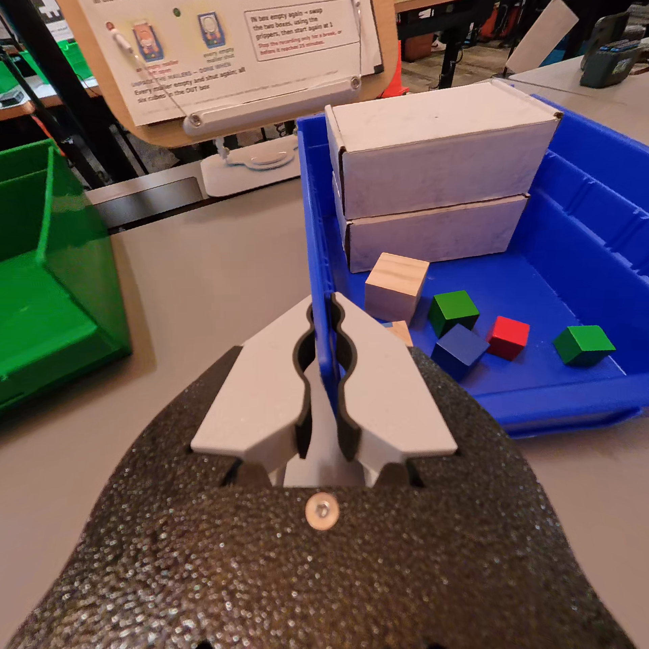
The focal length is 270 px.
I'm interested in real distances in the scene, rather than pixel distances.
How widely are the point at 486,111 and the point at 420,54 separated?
5056 millimetres

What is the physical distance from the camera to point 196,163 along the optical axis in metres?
0.491

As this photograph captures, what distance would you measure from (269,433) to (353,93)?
40.6cm

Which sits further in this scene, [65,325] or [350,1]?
[350,1]

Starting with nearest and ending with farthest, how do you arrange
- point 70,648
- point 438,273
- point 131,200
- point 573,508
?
1. point 70,648
2. point 573,508
3. point 438,273
4. point 131,200

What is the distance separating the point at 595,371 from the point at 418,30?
6.781 ft

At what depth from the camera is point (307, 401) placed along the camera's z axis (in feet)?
0.249

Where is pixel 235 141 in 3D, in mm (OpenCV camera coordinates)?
(-577, -1185, 1763)

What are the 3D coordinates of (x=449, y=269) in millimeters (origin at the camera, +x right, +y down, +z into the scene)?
(118, -52, 257)

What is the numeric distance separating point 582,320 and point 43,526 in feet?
1.290

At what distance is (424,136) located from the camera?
19.3cm

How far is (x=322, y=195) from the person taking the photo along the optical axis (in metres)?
0.307

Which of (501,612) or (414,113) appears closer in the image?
(501,612)

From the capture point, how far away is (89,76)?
1.189 m

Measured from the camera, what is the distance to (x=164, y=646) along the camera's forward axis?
0.119 feet

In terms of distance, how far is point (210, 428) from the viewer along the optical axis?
69mm

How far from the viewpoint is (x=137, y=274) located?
0.312 metres

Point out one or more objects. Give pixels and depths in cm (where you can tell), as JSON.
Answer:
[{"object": "blue bin", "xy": [579, 224], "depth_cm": 20.3}, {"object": "green bin", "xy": [52, 281]}]
